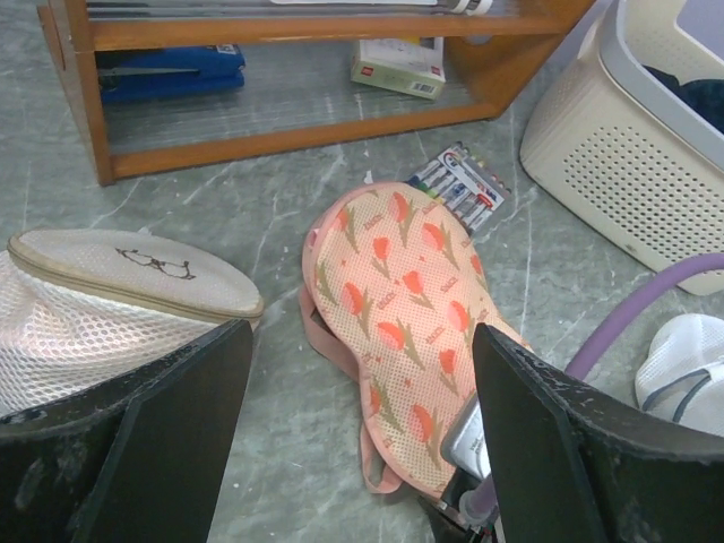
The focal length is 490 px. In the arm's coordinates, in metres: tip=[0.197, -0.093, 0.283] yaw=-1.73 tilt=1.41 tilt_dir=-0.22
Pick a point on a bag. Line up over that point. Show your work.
Bag: pixel (92, 299)
Where the gripper would land: (239, 458)
Gap right in the picture: about -0.105 m
Gap up in the picture: about 0.058 m
Picture right, in the arm's axes = (cos(yaw), sin(yaw)) = (cos(-1.73), sin(-1.73)) = (-0.159, -0.987)
Picture up, in the arm's axes = (-sin(yaw), cos(yaw)) = (0.987, -0.159)
Move = gap right * picture right + gap up * picture up = -0.105 * (-0.159, -0.987) + 0.058 * (0.987, -0.159) = (0.074, 0.094) m
New position = tip + move = (0.197, -0.093) + (0.074, 0.094) = (0.271, 0.001) m
Distance to move = sqrt(0.074^2 + 0.094^2) = 0.120 m
Lined up before the move (within 0.02 m)? 0.120 >= 0.02, so no
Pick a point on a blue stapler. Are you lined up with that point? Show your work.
Blue stapler: pixel (145, 74)
Where the gripper would land: (239, 458)
Gap right in the picture: about -0.143 m
Gap up in the picture: about 0.329 m
Picture right, in the arm's axes = (cos(yaw), sin(yaw)) = (cos(-1.73), sin(-1.73)) = (-0.159, -0.987)
Picture up, in the arm's axes = (-sin(yaw), cos(yaw)) = (0.987, -0.159)
Move = gap right * picture right + gap up * picture up = -0.143 * (-0.159, -0.987) + 0.329 * (0.987, -0.159) = (0.347, 0.089) m
New position = tip + move = (0.197, -0.093) + (0.347, 0.089) = (0.544, -0.004) m
Distance to move = sqrt(0.347^2 + 0.089^2) = 0.358 m
Lined up (within 0.02 m)? 0.358 >= 0.02, so no
